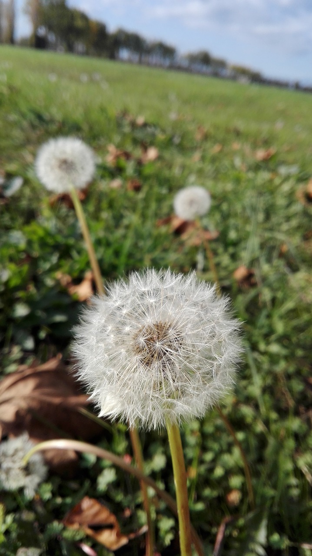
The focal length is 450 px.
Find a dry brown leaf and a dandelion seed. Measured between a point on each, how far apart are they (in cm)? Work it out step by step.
Dry brown leaf: pixel (97, 524), depth ≈ 17.0 cm
Dandelion seed: pixel (158, 348), depth ≈ 12.6 cm
Offset in the image plane ≈ 7.6 cm
Depth offset = 17.0 − 12.6 = 4.4 cm
Straight-line distance = √(offset in the image plane² + depth offset²) = √(7.6² + 4.4²) = 8.8 cm
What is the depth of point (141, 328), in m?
0.130
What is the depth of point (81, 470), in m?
0.190
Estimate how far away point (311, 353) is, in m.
0.250
